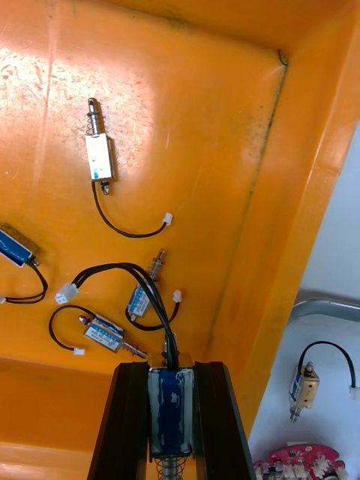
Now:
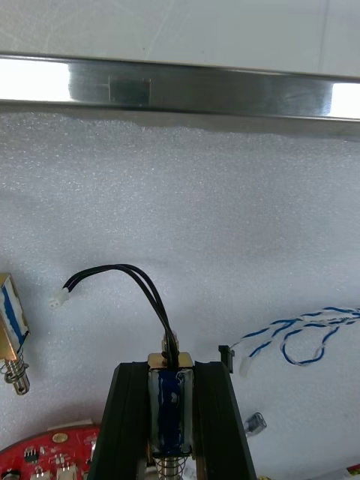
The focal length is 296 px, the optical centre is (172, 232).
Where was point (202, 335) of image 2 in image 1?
out of view
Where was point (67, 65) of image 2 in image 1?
out of view
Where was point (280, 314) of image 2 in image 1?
out of view
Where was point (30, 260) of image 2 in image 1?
[317, 362]
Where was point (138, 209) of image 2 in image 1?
out of view
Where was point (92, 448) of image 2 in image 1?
[319, 458]
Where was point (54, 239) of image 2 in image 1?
[331, 355]
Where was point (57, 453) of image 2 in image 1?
[301, 456]
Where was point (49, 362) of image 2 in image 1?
[302, 409]
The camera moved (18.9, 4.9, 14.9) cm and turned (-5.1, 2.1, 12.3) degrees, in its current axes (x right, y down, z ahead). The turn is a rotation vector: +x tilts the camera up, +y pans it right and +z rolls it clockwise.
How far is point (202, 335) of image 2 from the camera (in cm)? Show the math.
In image 1: out of view, so can't triangulate
Depth by eye ≈ 13.6 cm
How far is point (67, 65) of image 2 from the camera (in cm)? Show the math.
In image 1: out of view, so can't triangulate
Depth by eye ≈ 7.4 cm
